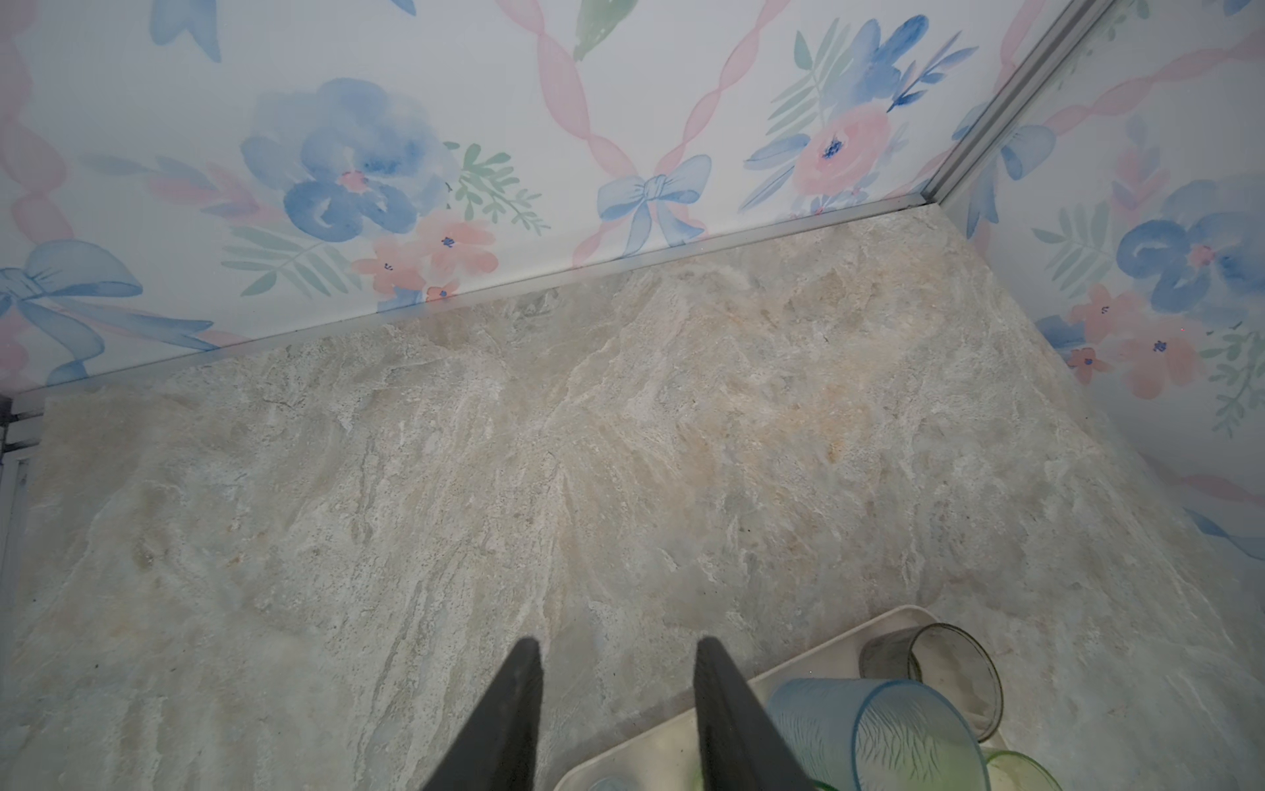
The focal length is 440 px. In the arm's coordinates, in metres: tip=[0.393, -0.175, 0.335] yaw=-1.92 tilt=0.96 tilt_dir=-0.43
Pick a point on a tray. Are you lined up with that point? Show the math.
Tray: pixel (656, 759)
Where the gripper would land if lowered straight down: (580, 654)
Offset right in the picture: about 0.063 m
Offset up in the picture: about -0.070 m
Picture right, in the arm's axes = (cos(yaw), sin(yaw)) = (cos(-1.92), sin(-1.92)) = (-0.342, -0.940)
Picture up, in the arm's axes = (-sin(yaw), cos(yaw)) = (0.940, -0.342)
Move = offset right * picture right + offset up * picture up = 0.063 * (-0.342, -0.940) + (-0.070) * (0.940, -0.342) = (-0.087, -0.035) m
Target = tip + move = (0.393, -0.175) + (-0.087, -0.035) = (0.306, -0.210) m
Length of the move = sqrt((-0.087)^2 + (-0.035)^2) = 0.094 m
Lined up (within 0.02 m)? 0.094 >= 0.02, so no
